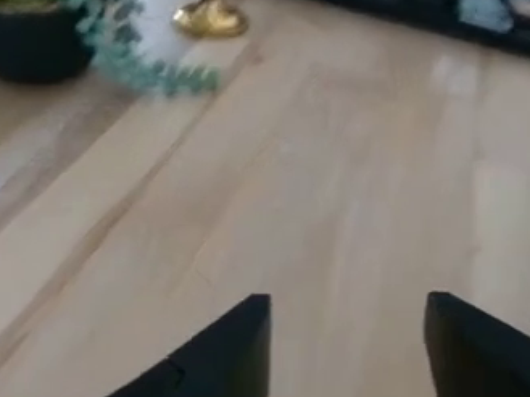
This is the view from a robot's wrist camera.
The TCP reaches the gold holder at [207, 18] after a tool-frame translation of 90 mm to the left, 67 mm up and 394 mm forward.
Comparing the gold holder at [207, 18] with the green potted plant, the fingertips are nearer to the green potted plant.
